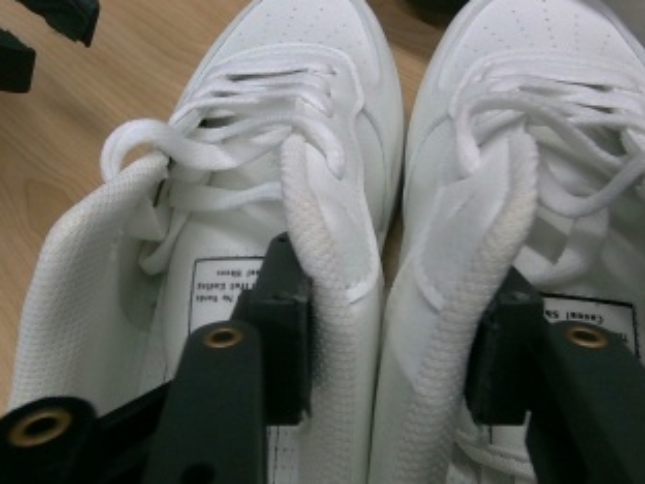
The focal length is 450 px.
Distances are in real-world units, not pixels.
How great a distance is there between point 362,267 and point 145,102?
220 millimetres

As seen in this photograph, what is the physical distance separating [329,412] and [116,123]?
0.755ft

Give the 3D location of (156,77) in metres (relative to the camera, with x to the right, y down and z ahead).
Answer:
(-0.099, -0.098, 0.272)

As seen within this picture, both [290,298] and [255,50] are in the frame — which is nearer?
[290,298]

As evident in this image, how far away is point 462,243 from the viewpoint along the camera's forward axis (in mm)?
82

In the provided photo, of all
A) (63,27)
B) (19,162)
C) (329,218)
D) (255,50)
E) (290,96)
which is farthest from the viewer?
(19,162)

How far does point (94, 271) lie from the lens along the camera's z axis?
10.1 cm

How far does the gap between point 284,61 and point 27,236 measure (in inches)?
6.33

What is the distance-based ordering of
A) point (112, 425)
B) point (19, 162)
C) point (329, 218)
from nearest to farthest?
point (112, 425) → point (329, 218) → point (19, 162)

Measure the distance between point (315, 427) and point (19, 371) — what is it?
0.059 metres

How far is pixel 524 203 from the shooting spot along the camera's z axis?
78mm

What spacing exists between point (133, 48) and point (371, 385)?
0.284 metres

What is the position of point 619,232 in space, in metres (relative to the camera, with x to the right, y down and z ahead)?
(0.067, -0.002, 0.098)

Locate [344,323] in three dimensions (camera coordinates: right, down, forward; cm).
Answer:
(0.4, 1.5, 8.5)

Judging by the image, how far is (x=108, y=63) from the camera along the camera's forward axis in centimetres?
28.6

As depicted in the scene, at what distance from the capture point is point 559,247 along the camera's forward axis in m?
0.116

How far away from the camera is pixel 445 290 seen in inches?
3.11

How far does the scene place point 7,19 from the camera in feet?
1.071

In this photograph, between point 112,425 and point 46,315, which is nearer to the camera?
point 112,425

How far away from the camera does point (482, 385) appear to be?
7.6 cm

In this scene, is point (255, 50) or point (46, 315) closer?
point (46, 315)

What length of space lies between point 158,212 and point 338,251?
2.57 inches

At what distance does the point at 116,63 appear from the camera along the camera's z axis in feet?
0.934
